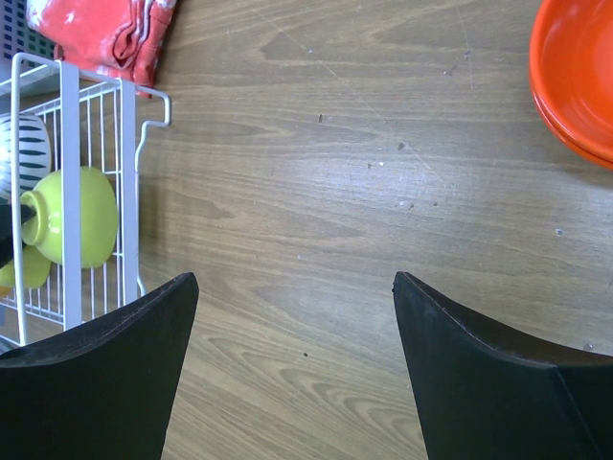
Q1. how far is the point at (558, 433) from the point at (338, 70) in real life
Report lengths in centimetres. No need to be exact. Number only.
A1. 28

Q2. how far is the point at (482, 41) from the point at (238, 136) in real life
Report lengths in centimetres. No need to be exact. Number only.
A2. 21

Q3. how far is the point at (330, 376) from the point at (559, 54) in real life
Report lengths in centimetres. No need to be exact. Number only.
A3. 26

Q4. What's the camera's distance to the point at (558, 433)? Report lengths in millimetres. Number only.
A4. 56

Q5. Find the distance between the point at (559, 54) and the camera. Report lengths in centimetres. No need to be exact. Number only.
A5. 17

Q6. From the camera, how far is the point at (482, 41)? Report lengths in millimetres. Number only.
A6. 236

